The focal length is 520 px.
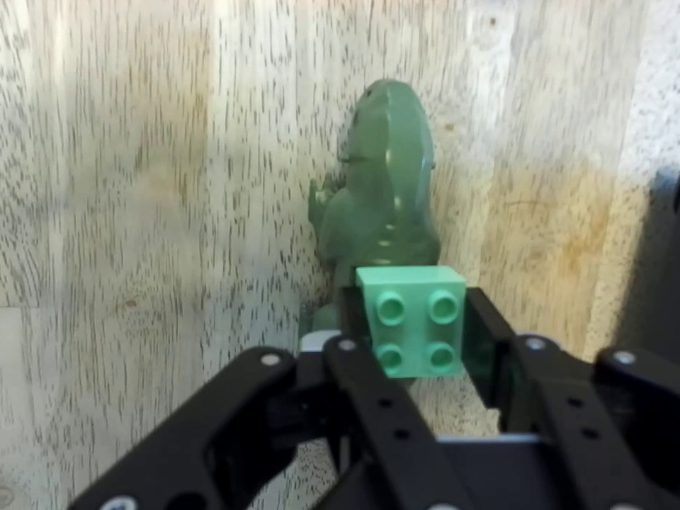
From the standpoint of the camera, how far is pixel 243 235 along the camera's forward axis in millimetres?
220

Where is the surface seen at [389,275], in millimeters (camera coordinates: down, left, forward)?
(7, -15, 164)

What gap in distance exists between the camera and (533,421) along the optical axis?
0.338 ft

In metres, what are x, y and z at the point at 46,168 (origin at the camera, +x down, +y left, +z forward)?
(-0.033, 0.114, 0.197)

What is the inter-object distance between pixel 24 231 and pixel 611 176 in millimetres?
262

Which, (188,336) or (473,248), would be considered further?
(473,248)

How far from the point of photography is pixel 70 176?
0.199 meters

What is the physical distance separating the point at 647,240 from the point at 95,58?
0.872 ft

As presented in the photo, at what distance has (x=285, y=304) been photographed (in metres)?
0.231

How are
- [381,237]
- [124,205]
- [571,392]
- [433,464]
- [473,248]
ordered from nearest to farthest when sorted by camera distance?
[433,464] → [571,392] → [381,237] → [124,205] → [473,248]

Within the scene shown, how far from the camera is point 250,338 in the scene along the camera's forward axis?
23.1 cm

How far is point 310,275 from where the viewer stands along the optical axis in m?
0.231

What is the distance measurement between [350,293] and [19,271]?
0.139 m

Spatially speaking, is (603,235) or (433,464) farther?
(603,235)

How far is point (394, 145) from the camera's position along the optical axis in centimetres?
17.6

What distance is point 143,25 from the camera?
7.61 inches

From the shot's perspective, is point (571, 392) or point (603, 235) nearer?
point (571, 392)

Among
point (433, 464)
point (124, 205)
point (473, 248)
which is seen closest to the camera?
point (433, 464)

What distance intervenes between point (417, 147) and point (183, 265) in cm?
10.8

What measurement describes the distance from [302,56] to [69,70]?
0.292ft

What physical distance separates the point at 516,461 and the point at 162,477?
6.0 centimetres

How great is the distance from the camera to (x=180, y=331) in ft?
0.731

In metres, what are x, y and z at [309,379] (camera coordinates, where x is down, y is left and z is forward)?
(0.029, 0.007, 0.120)
